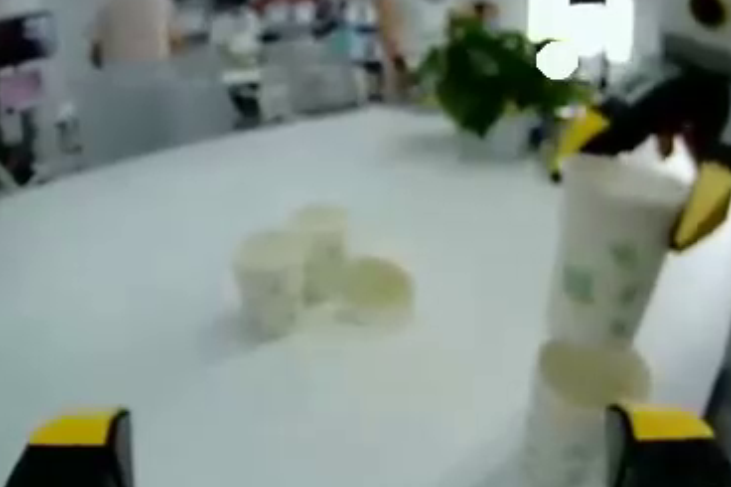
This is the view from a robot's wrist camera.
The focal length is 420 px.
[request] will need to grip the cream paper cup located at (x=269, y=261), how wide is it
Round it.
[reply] approximately 6 centimeters
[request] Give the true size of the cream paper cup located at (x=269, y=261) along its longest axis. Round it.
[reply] approximately 10 centimeters
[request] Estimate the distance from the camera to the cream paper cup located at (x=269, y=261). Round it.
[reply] approximately 36 centimeters
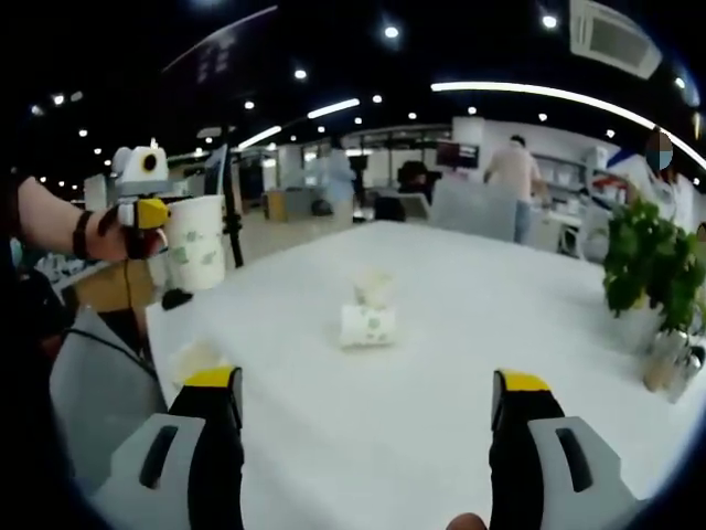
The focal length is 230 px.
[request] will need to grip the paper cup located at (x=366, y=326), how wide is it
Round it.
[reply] approximately 6 centimeters
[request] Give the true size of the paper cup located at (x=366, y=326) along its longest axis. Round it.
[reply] approximately 8 centimeters
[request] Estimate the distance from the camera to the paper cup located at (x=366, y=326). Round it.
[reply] approximately 34 centimeters
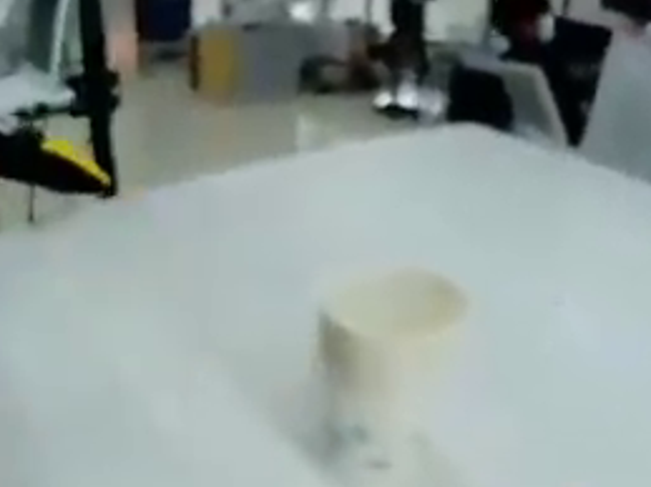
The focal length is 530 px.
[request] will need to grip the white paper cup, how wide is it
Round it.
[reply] approximately 6 centimeters
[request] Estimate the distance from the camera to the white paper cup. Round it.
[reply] approximately 24 centimeters
